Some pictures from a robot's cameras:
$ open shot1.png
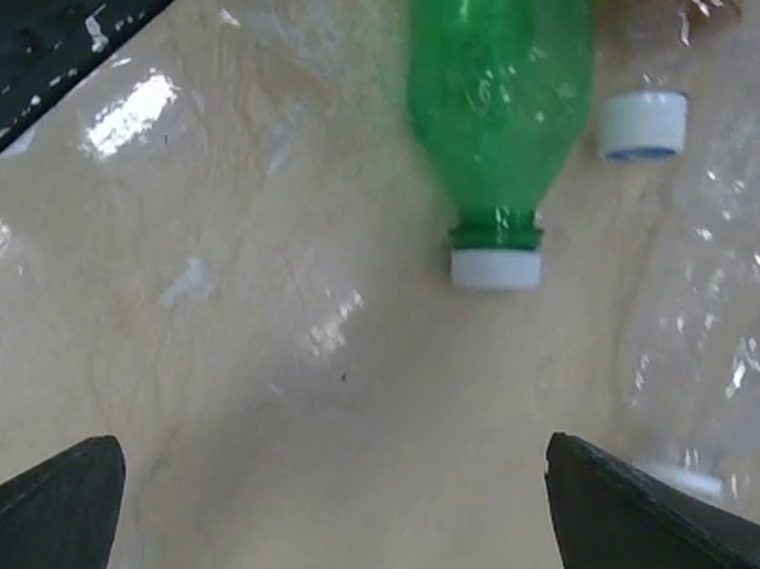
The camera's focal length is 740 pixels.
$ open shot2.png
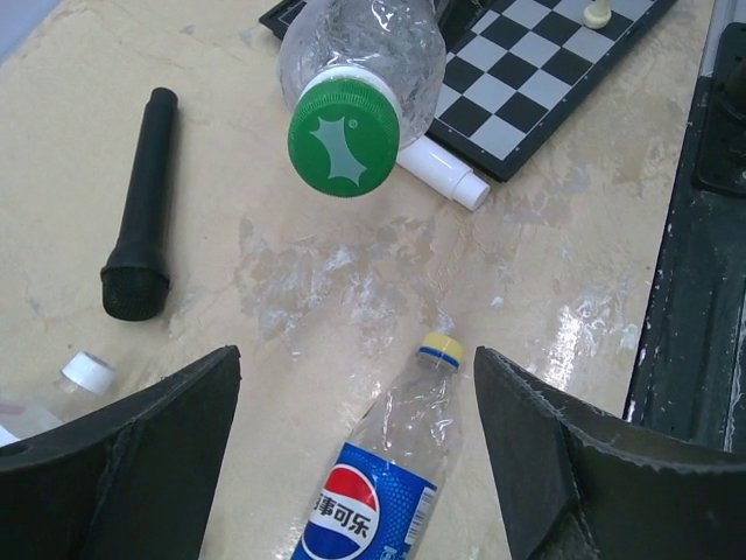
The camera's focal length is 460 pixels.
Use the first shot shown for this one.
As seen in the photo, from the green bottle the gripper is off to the left.
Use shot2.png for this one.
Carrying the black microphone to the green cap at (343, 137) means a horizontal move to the right in the frame.
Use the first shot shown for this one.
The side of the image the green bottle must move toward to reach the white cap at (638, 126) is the right.
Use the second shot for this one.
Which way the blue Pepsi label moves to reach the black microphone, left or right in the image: left.
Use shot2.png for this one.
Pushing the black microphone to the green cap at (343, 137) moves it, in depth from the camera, closer
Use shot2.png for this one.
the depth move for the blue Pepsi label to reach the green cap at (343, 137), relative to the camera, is closer
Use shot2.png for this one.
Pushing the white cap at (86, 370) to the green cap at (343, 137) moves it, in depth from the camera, closer
